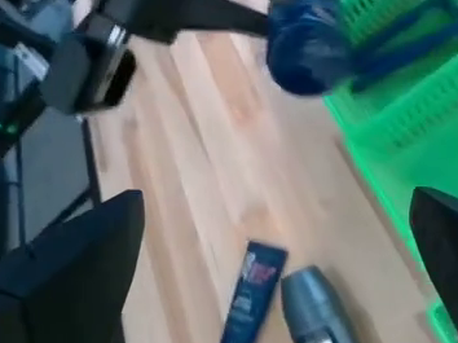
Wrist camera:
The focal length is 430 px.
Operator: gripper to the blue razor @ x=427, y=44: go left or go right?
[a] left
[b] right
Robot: [b]
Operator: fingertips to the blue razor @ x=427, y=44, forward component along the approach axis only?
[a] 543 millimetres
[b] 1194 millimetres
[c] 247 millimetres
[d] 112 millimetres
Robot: [c]
